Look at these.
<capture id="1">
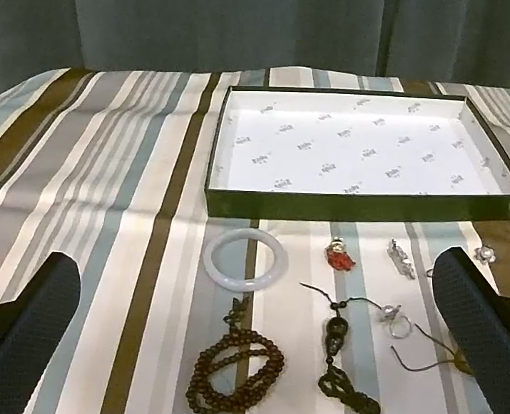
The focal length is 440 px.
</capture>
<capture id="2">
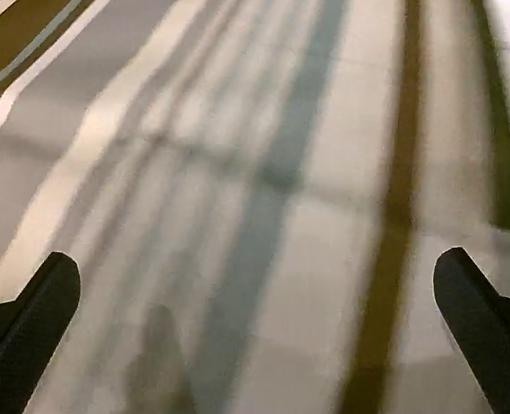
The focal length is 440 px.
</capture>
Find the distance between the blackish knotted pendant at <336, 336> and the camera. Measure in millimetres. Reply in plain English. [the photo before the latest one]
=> Measured from the camera, the blackish knotted pendant at <336, 336> is 318 millimetres away.
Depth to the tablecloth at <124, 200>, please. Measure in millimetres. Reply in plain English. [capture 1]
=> The depth at the tablecloth at <124, 200> is 435 millimetres.
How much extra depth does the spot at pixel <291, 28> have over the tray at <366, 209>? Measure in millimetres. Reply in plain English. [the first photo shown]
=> The spot at pixel <291, 28> is farther from the camera than the tray at <366, 209> by 435 millimetres.
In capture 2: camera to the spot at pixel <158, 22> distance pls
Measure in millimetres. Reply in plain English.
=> The z-distance from the camera to the spot at pixel <158, 22> is 233 millimetres.
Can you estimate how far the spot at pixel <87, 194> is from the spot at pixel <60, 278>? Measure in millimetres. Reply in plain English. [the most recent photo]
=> The straight-line distance between the spot at pixel <60, 278> and the spot at pixel <87, 194> is 77 millimetres.
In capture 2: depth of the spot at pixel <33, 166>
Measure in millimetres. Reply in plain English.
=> In camera coordinates, the spot at pixel <33, 166> has a depth of 180 millimetres.
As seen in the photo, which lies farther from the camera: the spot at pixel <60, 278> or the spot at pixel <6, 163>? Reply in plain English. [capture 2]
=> Between the spot at pixel <60, 278> and the spot at pixel <6, 163>, the one lying at greater depth is the spot at pixel <6, 163>.
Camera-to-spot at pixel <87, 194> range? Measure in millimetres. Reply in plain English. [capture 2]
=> In camera coordinates, the spot at pixel <87, 194> has a depth of 174 millimetres.
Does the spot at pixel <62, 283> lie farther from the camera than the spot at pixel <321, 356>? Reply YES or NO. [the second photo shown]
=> NO
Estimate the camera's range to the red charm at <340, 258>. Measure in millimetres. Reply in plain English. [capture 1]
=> The picture puts the red charm at <340, 258> at a depth of 372 millimetres.
